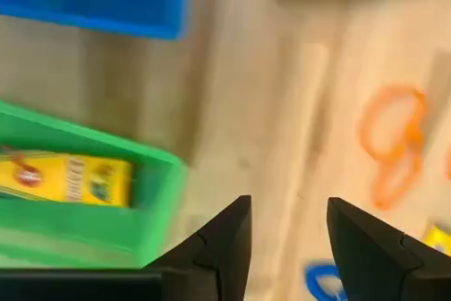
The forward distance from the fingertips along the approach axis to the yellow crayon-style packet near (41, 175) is 0.083 meters.
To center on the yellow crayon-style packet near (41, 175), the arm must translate left.
